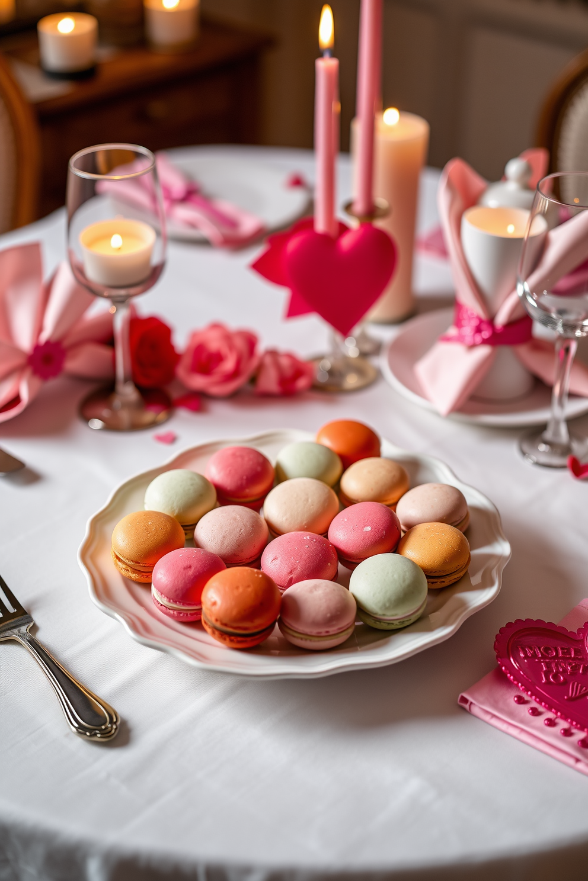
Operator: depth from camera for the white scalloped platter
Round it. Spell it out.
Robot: Eighty centimetres.
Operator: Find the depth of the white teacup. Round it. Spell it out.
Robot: Ninety-nine centimetres.
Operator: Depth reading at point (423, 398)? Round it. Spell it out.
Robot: One hundred three centimetres.
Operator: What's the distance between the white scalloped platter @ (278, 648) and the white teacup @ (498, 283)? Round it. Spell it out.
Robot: Thirty-four centimetres.
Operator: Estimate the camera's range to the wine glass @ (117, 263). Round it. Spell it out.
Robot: Ninety-seven centimetres.
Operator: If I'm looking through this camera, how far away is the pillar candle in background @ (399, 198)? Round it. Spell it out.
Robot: One hundred ten centimetres.
